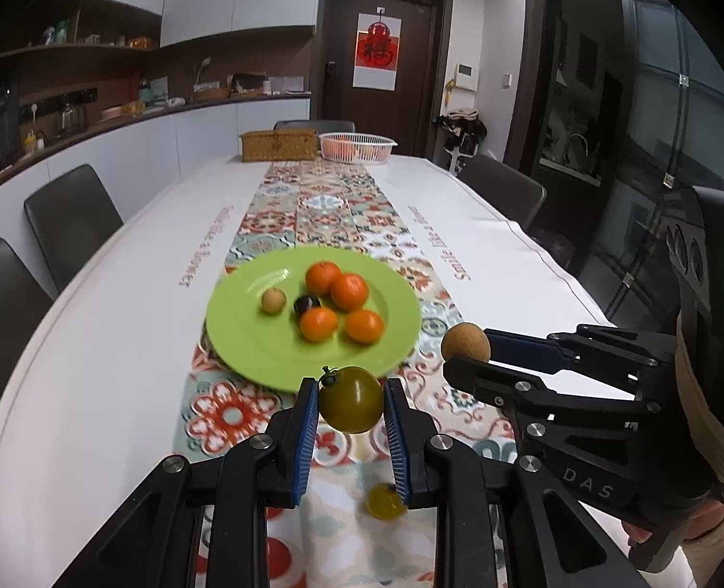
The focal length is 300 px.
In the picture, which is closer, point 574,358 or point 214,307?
point 574,358

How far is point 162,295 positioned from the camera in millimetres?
315

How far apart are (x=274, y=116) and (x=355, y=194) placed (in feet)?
4.650

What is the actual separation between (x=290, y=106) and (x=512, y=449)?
1.990 m

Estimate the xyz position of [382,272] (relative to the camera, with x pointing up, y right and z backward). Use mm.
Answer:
(26, 25, -359)

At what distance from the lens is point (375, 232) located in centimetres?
49.2

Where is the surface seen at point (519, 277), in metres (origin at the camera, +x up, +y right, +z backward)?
(0.030, 0.254, -0.432)

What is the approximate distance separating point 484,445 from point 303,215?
466mm

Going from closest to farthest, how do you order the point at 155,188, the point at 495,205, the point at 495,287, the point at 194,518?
the point at 194,518
the point at 495,287
the point at 495,205
the point at 155,188

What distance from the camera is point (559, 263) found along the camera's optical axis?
6.396 ft

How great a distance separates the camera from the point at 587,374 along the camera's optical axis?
0.129 metres

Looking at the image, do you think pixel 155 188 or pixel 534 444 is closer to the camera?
pixel 534 444

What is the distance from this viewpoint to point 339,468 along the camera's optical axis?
7.33 inches

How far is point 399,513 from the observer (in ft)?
0.485

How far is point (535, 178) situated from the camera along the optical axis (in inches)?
66.34

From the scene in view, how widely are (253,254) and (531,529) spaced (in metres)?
0.426

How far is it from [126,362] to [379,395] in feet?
0.898

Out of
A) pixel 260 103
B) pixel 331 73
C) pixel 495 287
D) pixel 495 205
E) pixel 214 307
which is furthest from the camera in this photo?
pixel 331 73

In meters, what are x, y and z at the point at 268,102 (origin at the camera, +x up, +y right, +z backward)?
(1.221, -0.574, -1.518)

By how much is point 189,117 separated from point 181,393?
1978 mm

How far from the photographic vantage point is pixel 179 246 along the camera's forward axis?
414mm

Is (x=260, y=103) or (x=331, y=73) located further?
(x=331, y=73)

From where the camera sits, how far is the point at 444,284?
0.388m
